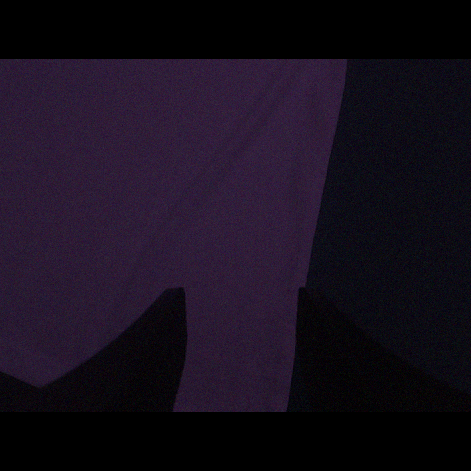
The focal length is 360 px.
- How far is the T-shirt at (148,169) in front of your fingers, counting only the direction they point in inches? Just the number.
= 8.1
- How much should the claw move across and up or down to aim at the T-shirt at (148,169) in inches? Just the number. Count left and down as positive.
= 3.0, 0.0
